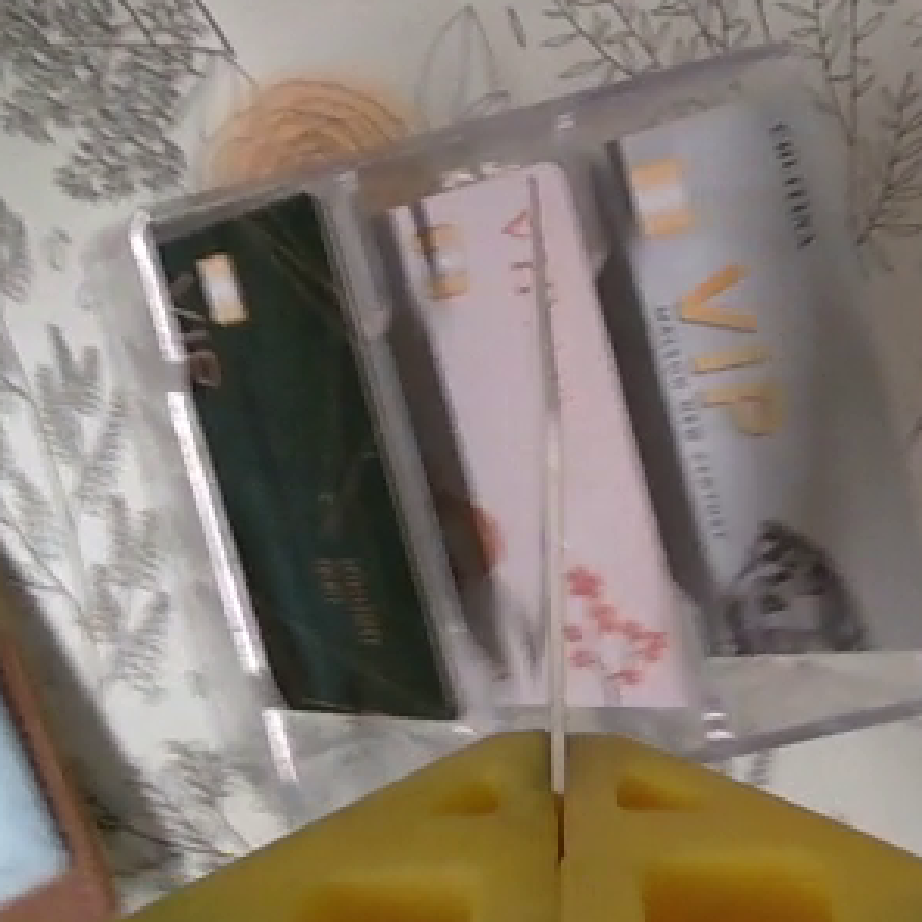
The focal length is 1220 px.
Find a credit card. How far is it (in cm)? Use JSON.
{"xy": [253, 278], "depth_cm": 19.7}
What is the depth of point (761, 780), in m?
0.25
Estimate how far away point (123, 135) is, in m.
0.23
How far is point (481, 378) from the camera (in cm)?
19.5
